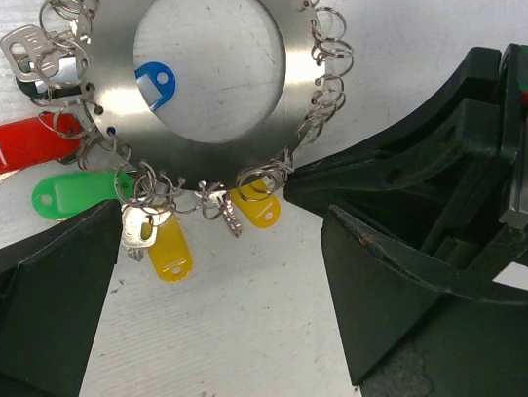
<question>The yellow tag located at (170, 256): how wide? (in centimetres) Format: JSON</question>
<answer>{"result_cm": 2.2}</answer>
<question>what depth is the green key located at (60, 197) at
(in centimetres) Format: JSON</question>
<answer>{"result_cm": 19.0}</answer>
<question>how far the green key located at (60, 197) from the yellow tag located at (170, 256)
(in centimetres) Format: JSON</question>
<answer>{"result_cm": 6.9}</answer>
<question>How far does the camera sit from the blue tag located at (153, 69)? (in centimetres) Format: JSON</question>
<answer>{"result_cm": 19.8}</answer>
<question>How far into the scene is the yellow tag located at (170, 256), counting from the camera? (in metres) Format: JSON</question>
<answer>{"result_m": 0.221}</answer>
